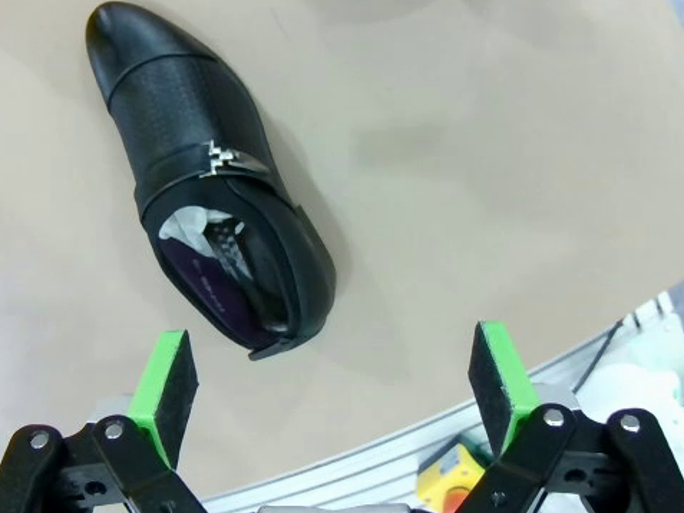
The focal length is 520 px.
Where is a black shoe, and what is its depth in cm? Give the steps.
Pixel: (244, 254)
Endpoints: (138, 205), (265, 143)
Size in pixels = √((265 − 138)² + (205 − 143)²) = 141 px
Actual size ≈ 9.0 cm
Distance from the camera = focal length × actual size / size in pixels = 520 × 9.0 / 141 = 33.2 cm
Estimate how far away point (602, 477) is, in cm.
8.2
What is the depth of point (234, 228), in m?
0.308
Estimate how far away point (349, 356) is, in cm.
39.0
